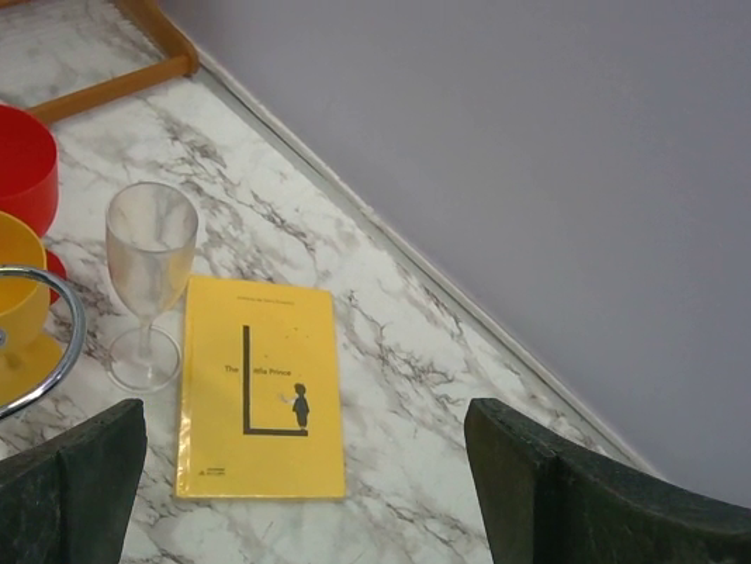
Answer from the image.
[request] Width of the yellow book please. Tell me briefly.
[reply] The yellow book is approximately 148 millimeters in width.
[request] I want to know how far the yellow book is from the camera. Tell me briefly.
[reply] The range from the camera to the yellow book is 508 millimeters.
